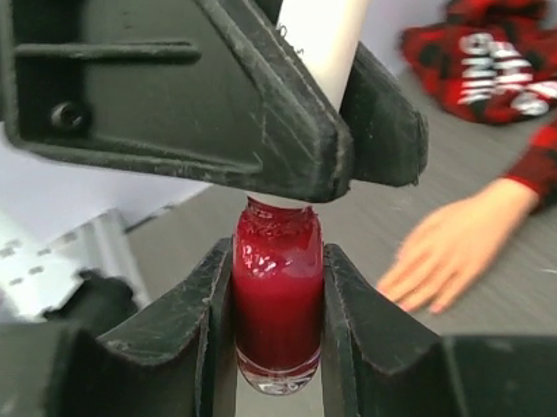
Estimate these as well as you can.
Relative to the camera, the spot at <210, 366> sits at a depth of 0.083 meters.
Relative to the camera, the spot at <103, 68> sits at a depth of 0.113 meters.
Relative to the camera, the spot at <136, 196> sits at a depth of 0.851 meters.
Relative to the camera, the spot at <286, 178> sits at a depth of 0.091 meters.
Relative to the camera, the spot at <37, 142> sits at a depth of 0.116 meters.
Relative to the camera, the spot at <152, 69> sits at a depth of 0.105 meters.
